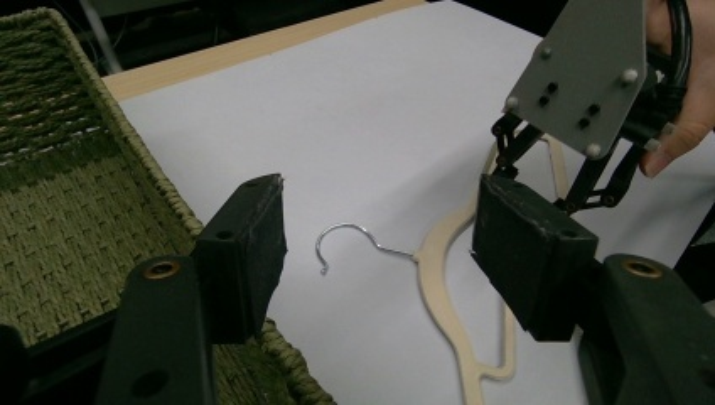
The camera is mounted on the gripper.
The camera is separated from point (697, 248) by 13.8 in.
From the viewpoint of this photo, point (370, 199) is 13.0 in away.
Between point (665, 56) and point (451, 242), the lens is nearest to point (665, 56).
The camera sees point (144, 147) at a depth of 7.1 in.
